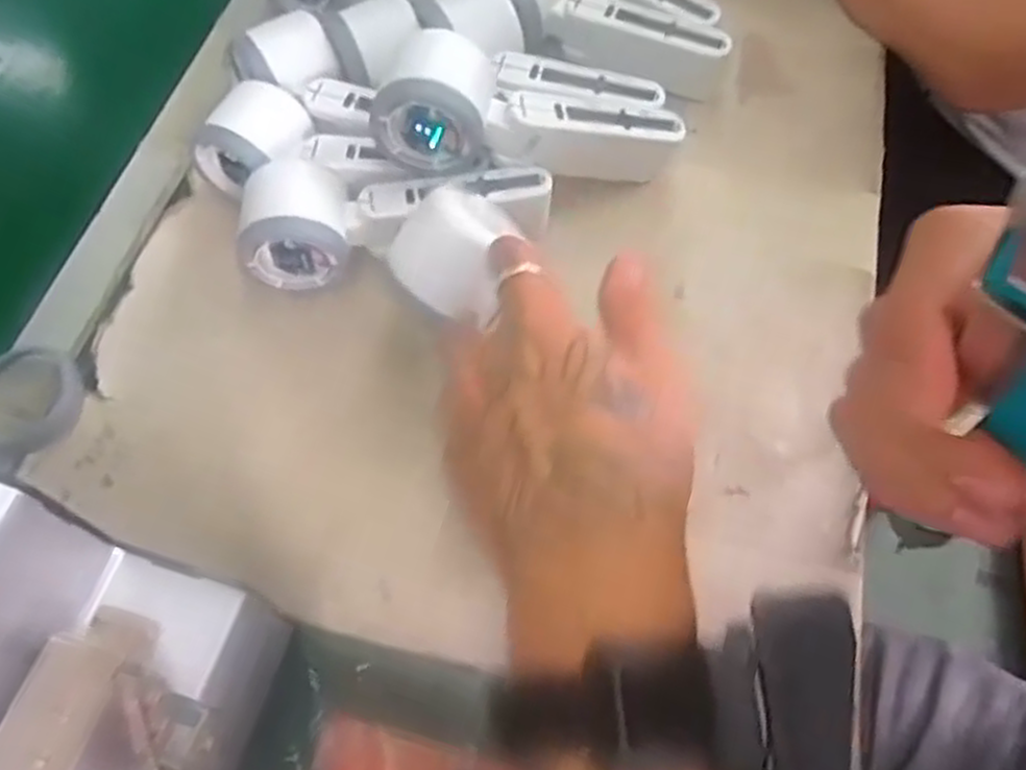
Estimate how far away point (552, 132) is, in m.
0.407
